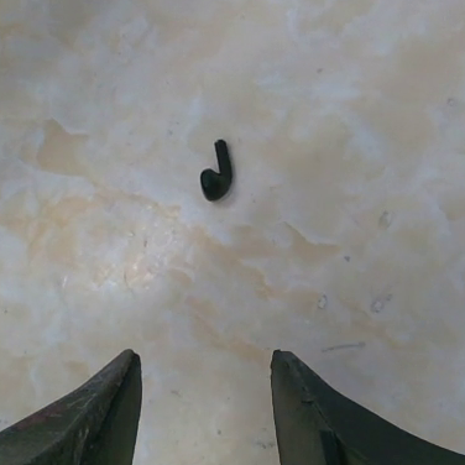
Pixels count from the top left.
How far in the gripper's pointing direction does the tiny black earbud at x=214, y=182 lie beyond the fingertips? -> Approx. 11.3cm
